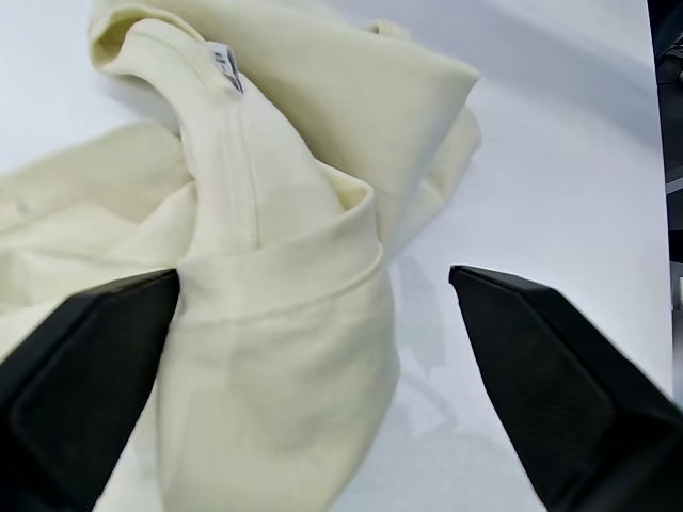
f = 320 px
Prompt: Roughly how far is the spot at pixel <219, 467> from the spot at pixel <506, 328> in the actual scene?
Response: 0.077 meters

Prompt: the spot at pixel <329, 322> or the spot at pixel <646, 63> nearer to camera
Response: The spot at pixel <329, 322>

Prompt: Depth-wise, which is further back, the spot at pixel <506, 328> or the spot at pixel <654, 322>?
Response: The spot at pixel <654, 322>

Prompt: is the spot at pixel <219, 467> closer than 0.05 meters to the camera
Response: No

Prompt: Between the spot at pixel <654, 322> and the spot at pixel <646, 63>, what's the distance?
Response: 0.240 meters

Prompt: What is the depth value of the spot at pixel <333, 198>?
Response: 0.102 meters

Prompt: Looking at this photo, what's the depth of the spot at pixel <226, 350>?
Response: 0.082 meters

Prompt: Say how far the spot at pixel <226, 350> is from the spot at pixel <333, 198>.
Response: 0.054 meters

